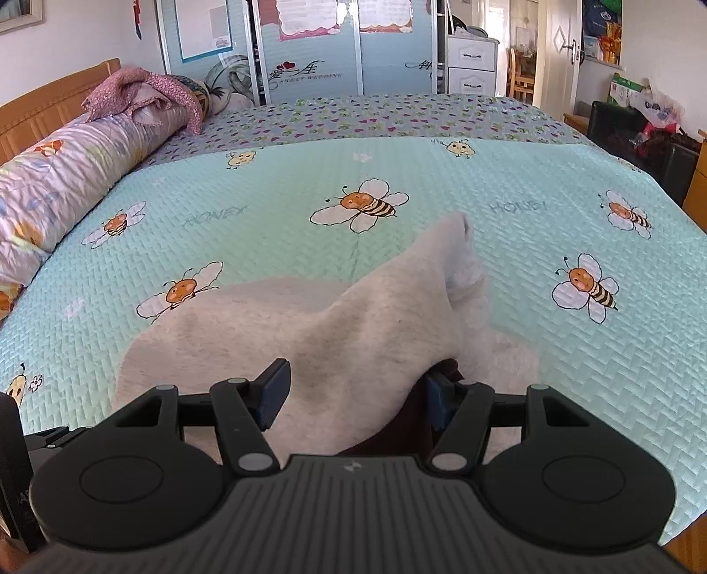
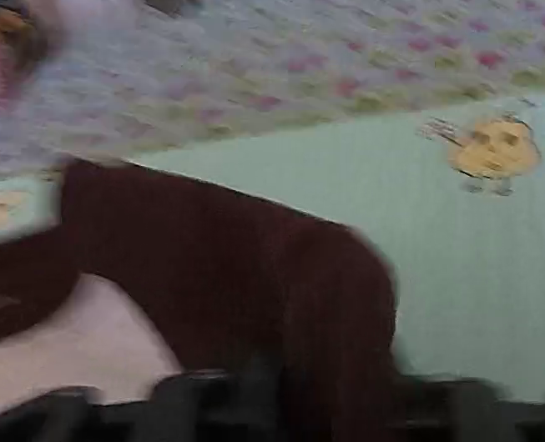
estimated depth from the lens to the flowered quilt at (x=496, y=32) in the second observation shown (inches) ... 25.1
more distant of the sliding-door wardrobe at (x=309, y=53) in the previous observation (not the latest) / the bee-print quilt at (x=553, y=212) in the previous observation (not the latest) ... sliding-door wardrobe
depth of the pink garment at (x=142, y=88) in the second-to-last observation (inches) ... 33.5
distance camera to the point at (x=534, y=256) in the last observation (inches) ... 13.8
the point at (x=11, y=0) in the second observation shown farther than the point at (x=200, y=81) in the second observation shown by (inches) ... 22.0
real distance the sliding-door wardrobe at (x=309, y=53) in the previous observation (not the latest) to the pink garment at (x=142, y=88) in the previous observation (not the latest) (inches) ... 53.8
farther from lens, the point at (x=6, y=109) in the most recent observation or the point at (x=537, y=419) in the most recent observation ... point at (x=6, y=109) in the most recent observation
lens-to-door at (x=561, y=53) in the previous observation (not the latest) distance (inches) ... 67.0
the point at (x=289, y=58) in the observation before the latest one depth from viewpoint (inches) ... 71.5
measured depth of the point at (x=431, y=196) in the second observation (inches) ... 17.0
